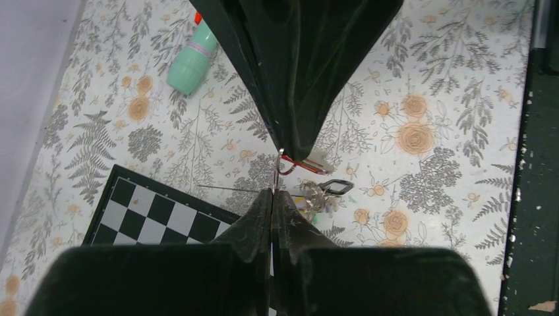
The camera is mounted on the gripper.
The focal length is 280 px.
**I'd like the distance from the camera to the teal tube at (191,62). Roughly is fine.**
40 cm

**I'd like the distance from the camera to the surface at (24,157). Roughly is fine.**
50 cm

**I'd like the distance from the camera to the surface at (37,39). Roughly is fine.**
49 cm

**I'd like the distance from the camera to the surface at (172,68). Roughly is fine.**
40 cm

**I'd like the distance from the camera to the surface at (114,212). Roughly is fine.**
41 cm

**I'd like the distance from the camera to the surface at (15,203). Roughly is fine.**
49 cm

